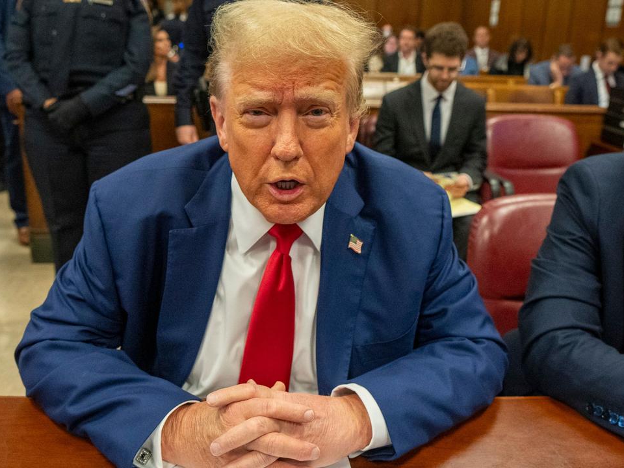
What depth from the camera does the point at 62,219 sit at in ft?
10.4

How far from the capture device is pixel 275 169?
1.10m

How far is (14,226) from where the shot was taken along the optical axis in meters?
4.97

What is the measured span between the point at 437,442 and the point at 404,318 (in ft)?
0.91

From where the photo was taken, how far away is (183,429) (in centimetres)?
99

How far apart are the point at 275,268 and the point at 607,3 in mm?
12711

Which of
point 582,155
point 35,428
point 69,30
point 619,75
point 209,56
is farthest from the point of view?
point 619,75

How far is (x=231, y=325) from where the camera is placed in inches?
49.4

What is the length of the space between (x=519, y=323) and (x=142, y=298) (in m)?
0.78

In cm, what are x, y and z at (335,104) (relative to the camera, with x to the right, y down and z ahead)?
(4, -22, 110)

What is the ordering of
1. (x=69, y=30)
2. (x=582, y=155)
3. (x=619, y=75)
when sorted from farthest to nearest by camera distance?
(x=619, y=75), (x=582, y=155), (x=69, y=30)

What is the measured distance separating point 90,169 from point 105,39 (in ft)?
1.97

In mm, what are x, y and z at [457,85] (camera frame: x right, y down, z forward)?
(823, -843, 3776)

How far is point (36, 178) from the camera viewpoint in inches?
127

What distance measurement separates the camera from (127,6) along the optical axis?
303 centimetres

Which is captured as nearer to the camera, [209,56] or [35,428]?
[35,428]

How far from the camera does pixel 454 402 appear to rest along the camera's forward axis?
107cm

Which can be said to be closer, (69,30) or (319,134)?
(319,134)

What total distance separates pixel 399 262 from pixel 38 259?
11.5 feet

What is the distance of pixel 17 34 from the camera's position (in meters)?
2.94

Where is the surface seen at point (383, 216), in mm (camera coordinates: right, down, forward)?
(136, -34, 1274)

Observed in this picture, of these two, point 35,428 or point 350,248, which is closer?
point 35,428

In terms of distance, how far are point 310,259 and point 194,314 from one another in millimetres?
245
